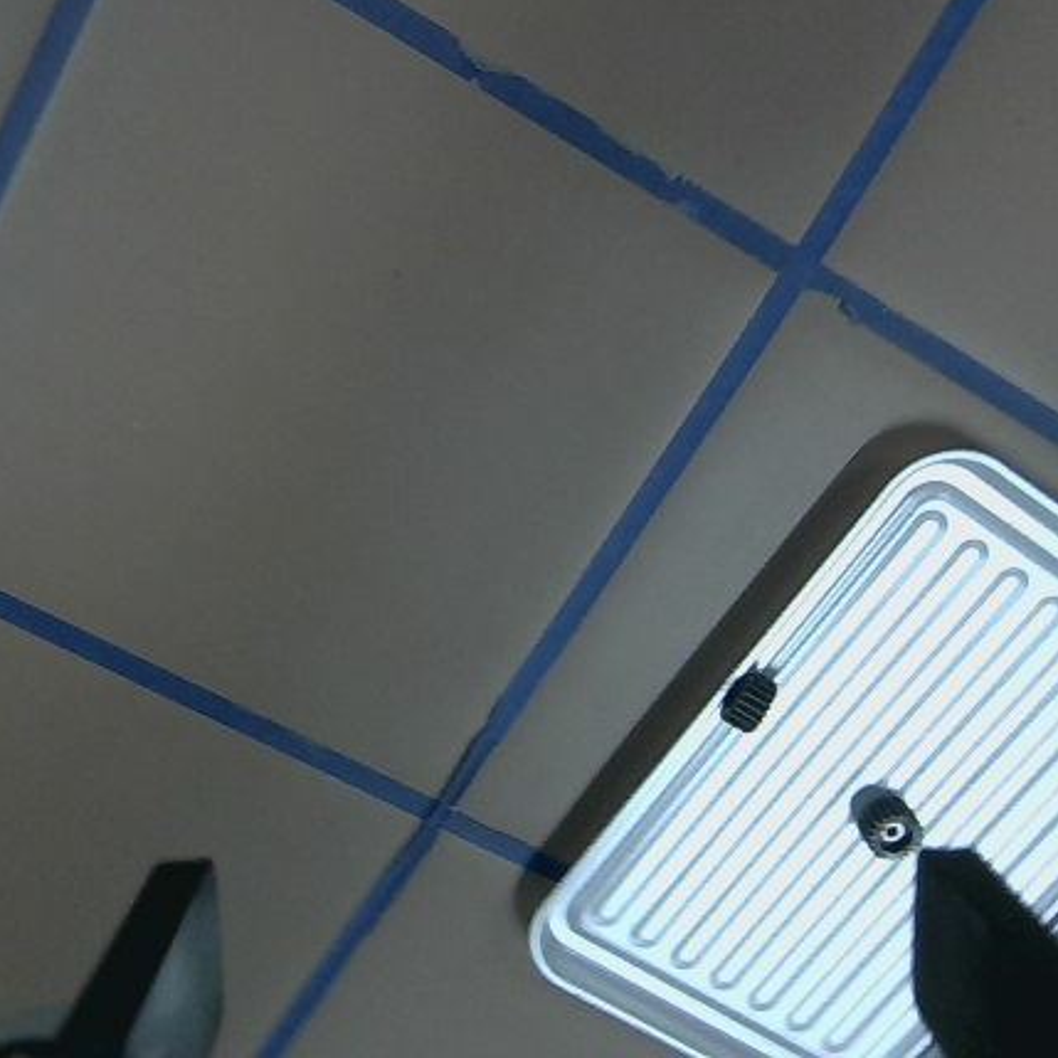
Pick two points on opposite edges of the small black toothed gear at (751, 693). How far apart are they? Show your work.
True span ≈ 2.3 cm
Opposite edges: (732, 726), (764, 673)
Span in pixels = √((764 - 732)² + (726 - 673)²) = 62 px
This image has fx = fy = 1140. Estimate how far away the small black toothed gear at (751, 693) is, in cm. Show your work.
Depth = focal length × true span / span in pixels = 1140 × 2.3 / 62 = 42.3 cm
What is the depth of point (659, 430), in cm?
39.0
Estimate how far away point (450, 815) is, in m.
0.433
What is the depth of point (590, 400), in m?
0.386
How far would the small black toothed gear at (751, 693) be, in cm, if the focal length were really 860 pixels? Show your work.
Depth = focal length × true span / span in pixels = 860 × 2.3 / 62 = 31.9 cm
